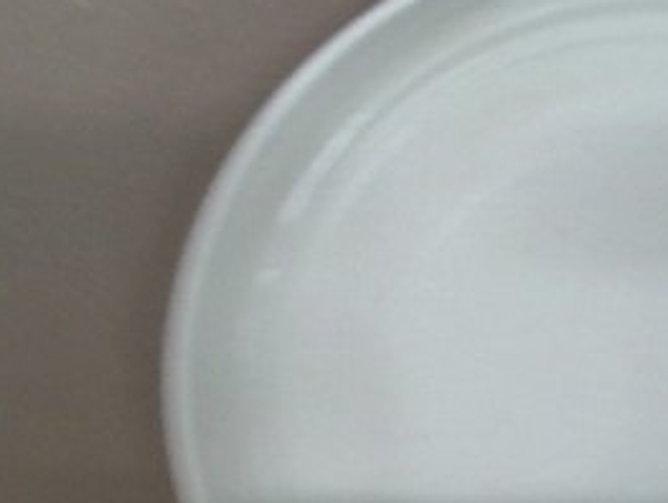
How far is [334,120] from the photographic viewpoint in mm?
199

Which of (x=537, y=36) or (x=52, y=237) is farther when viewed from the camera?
(x=52, y=237)

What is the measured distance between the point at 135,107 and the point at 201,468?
0.263 ft

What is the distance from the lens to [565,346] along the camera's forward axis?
0.686ft

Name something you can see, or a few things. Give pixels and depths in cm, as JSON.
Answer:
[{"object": "plate", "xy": [532, 252], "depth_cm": 20.6}]

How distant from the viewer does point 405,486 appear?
22.4 cm

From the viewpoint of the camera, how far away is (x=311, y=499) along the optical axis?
227 millimetres

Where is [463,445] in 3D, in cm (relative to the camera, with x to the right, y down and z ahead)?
(3.0, 4.4, 21.9)

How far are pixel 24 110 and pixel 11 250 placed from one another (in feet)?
0.108

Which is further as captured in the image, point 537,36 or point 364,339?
point 364,339

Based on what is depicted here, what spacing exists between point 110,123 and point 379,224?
0.212 feet

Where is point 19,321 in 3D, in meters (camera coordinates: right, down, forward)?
(-0.074, 0.017, 0.245)

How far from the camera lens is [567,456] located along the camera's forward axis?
21.4 centimetres

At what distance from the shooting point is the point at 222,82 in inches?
8.66

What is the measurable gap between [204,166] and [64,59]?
37mm

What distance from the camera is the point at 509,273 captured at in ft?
0.684

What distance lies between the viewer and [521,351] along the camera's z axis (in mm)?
212

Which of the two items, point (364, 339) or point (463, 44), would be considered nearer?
point (463, 44)
